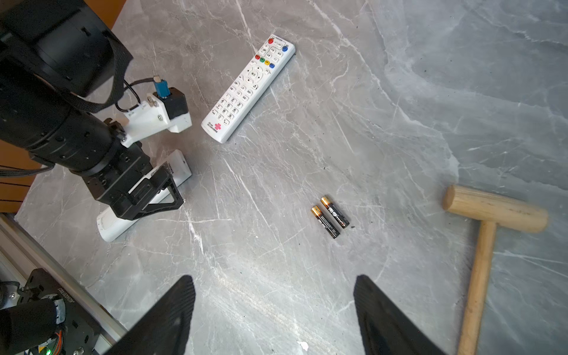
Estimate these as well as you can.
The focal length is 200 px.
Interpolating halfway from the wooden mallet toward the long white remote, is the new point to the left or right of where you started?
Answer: Left
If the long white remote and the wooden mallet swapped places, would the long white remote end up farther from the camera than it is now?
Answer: No
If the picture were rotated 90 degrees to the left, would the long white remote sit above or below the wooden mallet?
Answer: Below
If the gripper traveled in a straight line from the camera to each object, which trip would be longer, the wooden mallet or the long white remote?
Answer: The long white remote
